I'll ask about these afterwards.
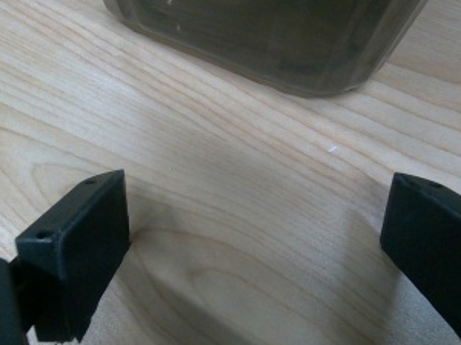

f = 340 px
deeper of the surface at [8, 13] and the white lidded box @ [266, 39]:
the surface at [8, 13]
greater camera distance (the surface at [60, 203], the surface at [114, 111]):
the surface at [114, 111]
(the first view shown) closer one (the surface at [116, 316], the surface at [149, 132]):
the surface at [116, 316]
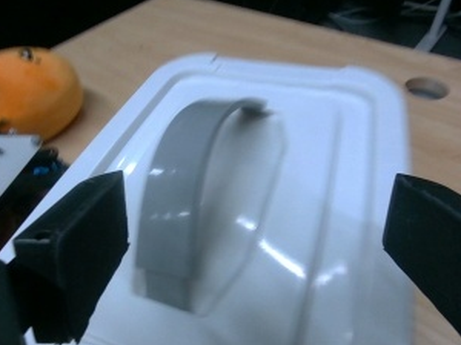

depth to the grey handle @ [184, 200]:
12.7 cm
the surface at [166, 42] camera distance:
55.9 cm
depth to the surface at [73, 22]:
74.7 cm
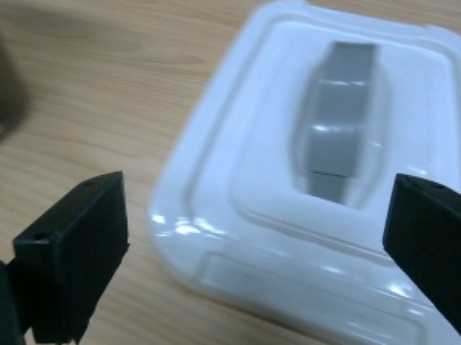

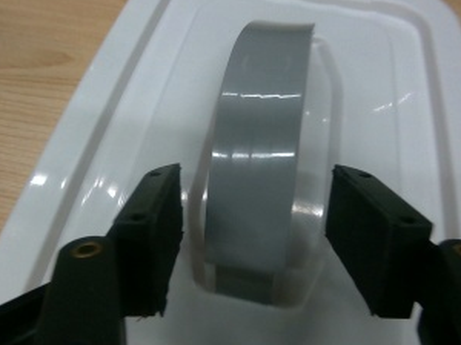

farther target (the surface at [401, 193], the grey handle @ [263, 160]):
the surface at [401, 193]
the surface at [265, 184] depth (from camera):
9.6 cm
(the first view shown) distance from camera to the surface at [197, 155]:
11.6 cm
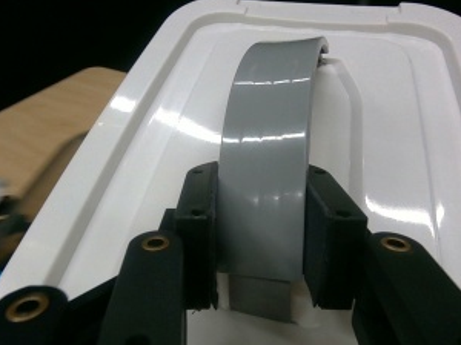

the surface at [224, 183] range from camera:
9.4 cm
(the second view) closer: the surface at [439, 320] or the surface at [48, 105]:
the surface at [439, 320]
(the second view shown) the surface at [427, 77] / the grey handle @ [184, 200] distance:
43.3 cm
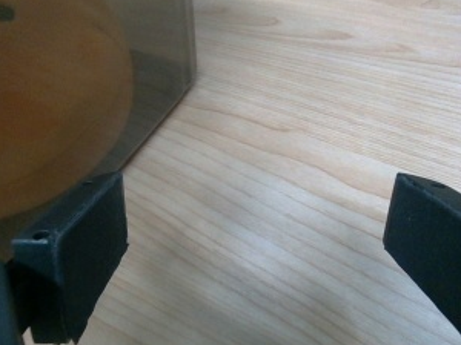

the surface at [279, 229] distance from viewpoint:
13.8 cm
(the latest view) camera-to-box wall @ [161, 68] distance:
16.3 cm
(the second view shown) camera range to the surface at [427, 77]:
43.6 cm
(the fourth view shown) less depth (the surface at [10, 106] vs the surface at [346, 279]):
the surface at [346, 279]
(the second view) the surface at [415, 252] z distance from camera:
8.5 cm
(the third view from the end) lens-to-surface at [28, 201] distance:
12.6 cm
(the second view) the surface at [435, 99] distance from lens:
41.7 cm
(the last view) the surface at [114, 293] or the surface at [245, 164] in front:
the surface at [114, 293]
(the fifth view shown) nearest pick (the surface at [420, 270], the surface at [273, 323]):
the surface at [420, 270]
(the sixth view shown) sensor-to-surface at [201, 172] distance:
15.8 cm
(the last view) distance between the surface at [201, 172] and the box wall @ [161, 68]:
5.5 cm
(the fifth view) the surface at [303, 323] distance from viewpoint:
9.6 cm
